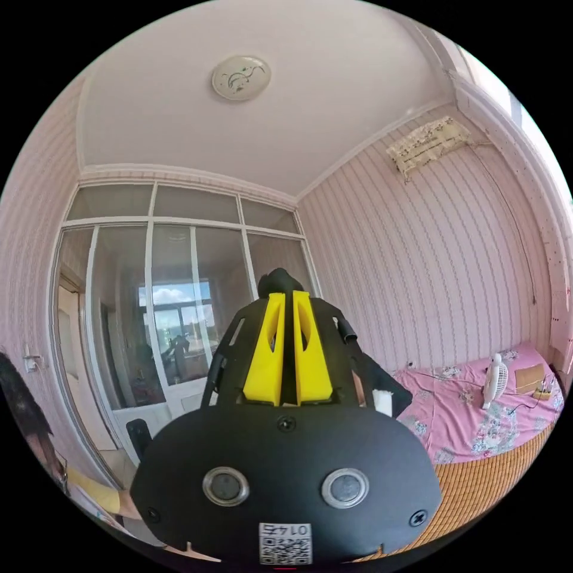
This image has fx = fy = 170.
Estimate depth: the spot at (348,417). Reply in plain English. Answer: About 44 mm from the camera.
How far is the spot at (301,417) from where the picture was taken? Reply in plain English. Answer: I'd say 45 mm.
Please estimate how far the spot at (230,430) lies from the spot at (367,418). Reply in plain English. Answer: Approximately 45 mm.
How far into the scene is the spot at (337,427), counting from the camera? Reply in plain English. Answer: Its depth is about 42 mm.
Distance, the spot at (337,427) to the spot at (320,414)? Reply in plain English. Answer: approx 7 mm
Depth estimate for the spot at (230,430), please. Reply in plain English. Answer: It's about 41 mm away.
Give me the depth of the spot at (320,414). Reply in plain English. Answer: The depth is 46 mm.
